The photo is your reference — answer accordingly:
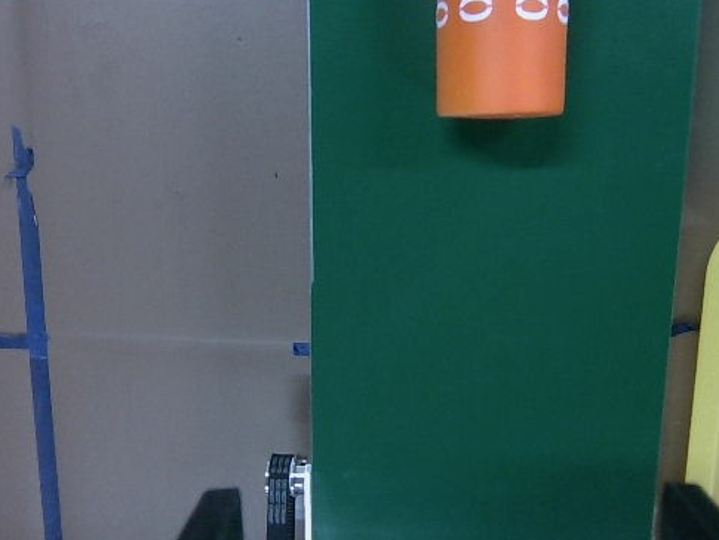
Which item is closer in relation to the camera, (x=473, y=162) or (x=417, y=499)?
(x=473, y=162)

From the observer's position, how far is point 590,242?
0.884ft

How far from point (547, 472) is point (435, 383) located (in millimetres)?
63

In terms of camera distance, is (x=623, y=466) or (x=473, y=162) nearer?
(x=473, y=162)

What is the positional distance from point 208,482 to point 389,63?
25.5 cm

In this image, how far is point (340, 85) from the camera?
0.867 ft

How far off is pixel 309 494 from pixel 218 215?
0.145 meters

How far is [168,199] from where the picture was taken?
0.357 metres

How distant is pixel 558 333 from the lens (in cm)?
27.9

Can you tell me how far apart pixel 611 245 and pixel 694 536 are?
0.158 m

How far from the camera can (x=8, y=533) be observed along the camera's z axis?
0.410 m

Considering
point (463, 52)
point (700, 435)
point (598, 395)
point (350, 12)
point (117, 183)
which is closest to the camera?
point (463, 52)

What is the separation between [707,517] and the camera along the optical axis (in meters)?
0.126

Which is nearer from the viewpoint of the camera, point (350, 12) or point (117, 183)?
point (350, 12)

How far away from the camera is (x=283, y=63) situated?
13.21 inches

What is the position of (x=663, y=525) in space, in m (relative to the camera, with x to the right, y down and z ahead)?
(0.064, 0.054, 0.143)

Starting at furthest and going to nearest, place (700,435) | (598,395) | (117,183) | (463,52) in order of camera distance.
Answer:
(117,183), (700,435), (598,395), (463,52)

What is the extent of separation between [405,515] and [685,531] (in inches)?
7.33

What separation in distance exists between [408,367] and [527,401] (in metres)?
0.052

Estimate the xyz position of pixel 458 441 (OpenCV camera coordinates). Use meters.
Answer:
(0.043, 0.073, 0.294)

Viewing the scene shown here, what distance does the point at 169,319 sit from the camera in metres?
0.371

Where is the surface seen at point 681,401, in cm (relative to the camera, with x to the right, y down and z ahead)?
(16.9, 6.9, 35.2)

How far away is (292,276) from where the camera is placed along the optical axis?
359 millimetres
